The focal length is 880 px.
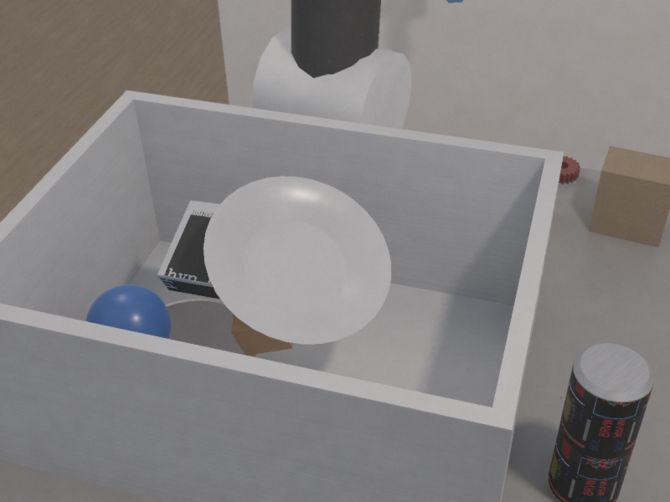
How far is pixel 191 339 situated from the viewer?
0.784m

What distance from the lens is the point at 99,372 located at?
1.947ft

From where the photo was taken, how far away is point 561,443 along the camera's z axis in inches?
25.03

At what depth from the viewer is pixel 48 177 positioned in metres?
0.715

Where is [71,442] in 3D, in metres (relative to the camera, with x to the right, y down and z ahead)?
(-0.197, 0.143, 0.660)

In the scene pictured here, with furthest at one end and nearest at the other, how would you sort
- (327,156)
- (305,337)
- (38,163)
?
(38,163), (327,156), (305,337)

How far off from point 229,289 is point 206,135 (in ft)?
0.679

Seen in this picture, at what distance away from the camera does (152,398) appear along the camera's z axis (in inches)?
23.39

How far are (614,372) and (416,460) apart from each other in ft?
0.488

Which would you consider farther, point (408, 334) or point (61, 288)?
point (408, 334)

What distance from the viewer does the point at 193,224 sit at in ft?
2.402

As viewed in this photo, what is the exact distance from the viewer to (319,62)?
31.70 inches

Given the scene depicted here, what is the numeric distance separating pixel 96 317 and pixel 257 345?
0.127 meters

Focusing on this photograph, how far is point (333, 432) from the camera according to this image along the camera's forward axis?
1.835ft

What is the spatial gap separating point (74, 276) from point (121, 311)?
11.0cm

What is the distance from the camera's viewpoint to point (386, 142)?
0.757 metres

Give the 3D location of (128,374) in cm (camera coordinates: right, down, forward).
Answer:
(-13.7, 8.2, 58.5)

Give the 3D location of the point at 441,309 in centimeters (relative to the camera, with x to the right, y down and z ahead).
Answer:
(10.0, 5.5, 82.8)

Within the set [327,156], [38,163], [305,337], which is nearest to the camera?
[305,337]

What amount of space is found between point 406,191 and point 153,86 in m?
2.178

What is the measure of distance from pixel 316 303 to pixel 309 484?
145 millimetres

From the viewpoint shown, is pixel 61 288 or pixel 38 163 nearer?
pixel 61 288

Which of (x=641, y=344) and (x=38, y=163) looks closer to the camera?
(x=641, y=344)
